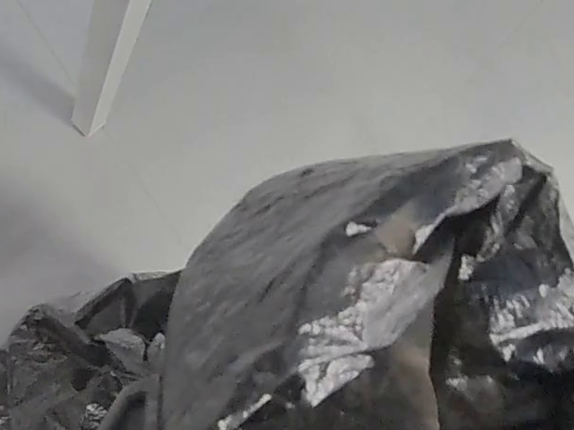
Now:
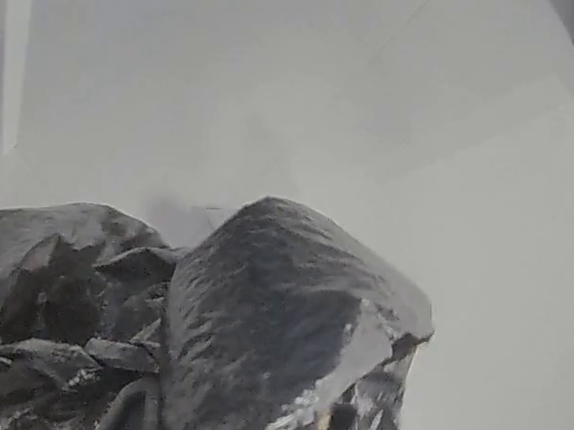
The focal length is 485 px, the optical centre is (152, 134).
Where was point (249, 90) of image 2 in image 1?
[356, 85]
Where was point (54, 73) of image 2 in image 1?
[149, 48]
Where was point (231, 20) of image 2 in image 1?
[340, 6]
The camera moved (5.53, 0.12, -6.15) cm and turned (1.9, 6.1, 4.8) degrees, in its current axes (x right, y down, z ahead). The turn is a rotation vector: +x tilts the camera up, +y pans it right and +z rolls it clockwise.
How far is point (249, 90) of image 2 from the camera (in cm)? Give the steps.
Match in image 1: (356, 85)
Lens distortion: too large to triangulate
Estimated depth ≈ 68.5 cm
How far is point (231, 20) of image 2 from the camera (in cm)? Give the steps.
Match in image 1: (340, 6)
Lens distortion: too large to triangulate
Estimated depth ≈ 72.4 cm
